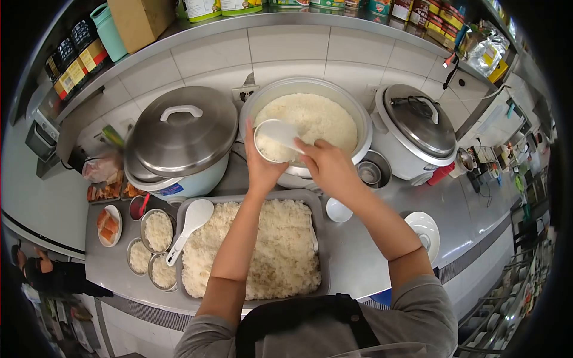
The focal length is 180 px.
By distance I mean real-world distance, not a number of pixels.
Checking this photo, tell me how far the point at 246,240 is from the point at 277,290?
0.258 metres

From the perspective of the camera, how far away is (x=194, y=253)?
0.495 meters

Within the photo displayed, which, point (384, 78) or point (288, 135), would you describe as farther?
point (384, 78)

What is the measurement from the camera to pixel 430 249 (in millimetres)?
560

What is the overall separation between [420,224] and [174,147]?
97.5 centimetres

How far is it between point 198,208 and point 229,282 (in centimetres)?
30.5

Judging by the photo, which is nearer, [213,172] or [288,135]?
[288,135]

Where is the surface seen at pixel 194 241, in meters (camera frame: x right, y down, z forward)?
(-0.285, 0.188, 0.525)

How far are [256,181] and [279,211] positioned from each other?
0.717 ft

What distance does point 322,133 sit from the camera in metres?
0.624

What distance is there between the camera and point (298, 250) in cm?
55.3

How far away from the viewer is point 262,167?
399mm

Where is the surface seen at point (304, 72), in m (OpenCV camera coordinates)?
(0.093, -0.472, 0.669)

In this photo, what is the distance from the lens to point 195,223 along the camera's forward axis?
1.780ft

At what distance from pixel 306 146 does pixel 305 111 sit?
1.247ft

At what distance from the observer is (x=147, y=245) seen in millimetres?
541

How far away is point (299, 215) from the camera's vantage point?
1.970ft

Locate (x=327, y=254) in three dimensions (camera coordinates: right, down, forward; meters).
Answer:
(0.141, 0.219, 0.533)

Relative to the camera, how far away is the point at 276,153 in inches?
15.47

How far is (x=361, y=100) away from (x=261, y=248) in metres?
0.841
